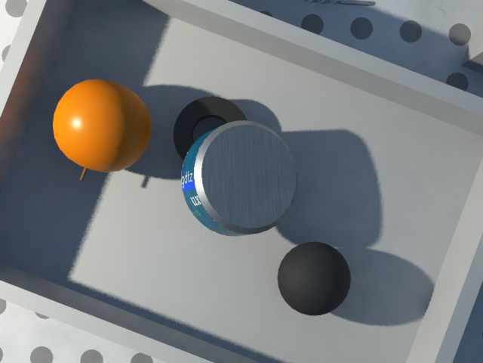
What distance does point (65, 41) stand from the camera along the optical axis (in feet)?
2.155

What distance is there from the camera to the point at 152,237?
652 mm

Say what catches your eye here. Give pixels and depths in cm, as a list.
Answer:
- ball (314, 278): 59.6 cm

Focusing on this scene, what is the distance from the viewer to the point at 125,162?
605 mm

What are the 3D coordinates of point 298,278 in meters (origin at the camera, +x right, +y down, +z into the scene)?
(0.042, 0.072, 0.600)

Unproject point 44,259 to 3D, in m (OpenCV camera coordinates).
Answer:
(-0.160, 0.063, 0.651)

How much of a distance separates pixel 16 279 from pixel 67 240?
0.061 metres

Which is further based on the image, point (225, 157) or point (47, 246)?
point (47, 246)

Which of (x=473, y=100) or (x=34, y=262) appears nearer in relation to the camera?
(x=473, y=100)

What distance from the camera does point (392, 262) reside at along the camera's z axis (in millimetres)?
653

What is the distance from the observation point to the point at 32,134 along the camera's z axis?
654 millimetres

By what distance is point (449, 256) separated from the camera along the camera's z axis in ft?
2.109

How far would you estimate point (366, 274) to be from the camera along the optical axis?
0.653m

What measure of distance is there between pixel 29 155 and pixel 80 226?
71 mm

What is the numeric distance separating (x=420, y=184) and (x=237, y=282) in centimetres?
16.9

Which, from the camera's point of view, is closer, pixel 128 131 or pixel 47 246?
pixel 128 131

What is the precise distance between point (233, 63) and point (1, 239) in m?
0.236

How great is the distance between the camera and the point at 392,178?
0.656 m
